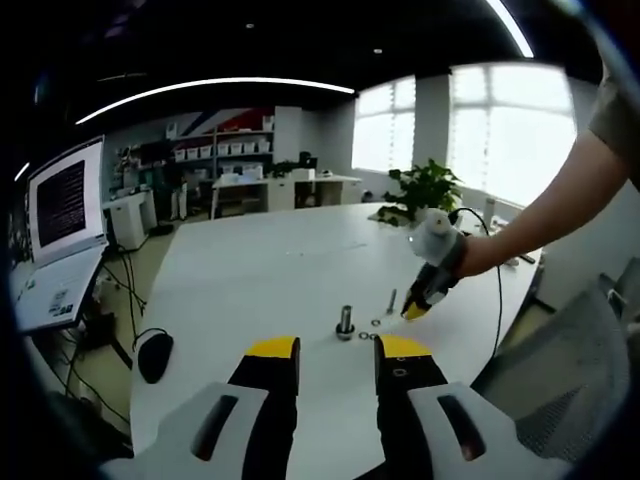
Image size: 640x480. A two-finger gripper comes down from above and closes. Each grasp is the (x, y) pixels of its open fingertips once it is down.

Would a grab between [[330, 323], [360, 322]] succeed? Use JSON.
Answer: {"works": true}

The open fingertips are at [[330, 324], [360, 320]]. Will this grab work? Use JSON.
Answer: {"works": true}

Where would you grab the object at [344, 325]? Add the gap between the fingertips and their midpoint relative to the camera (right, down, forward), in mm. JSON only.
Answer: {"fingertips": [[333, 321], [357, 321]], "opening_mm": 42, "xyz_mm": [21, 135, 357]}

